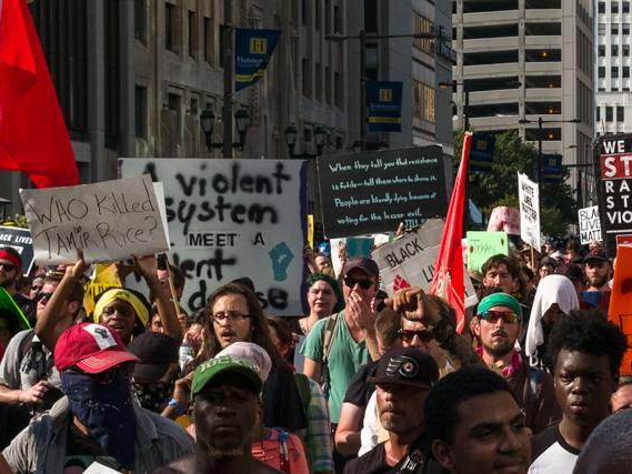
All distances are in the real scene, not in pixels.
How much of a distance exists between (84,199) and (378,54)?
2563 inches

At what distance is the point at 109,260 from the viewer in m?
10.2

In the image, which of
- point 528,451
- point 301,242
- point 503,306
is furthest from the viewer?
point 301,242

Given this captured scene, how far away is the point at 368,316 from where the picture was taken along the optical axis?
26.9 feet

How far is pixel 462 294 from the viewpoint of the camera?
11.4m

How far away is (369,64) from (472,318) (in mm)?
64267

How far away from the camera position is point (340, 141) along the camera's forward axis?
70065mm

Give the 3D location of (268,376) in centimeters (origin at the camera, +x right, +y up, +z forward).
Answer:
(-17, -52, 690)

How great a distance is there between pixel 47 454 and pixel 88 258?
4.47 m

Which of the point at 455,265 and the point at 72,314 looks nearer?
the point at 72,314

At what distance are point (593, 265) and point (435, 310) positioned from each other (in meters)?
5.79

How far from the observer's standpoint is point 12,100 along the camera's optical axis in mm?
14469

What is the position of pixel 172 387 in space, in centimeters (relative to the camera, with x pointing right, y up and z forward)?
(-53, -56, 694)

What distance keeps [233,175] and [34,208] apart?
1111 mm

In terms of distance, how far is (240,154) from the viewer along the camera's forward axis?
47.8 metres

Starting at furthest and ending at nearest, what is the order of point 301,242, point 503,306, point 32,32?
point 32,32, point 301,242, point 503,306

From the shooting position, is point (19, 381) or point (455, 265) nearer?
point (19, 381)

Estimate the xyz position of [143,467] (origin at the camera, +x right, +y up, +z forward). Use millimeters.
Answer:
(-531, -722, 5834)

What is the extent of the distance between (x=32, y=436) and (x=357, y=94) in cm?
6931

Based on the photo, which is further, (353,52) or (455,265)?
(353,52)

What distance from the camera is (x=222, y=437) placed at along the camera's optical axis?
16.8ft

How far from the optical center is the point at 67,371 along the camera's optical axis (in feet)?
20.4

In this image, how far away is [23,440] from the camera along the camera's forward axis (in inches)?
233
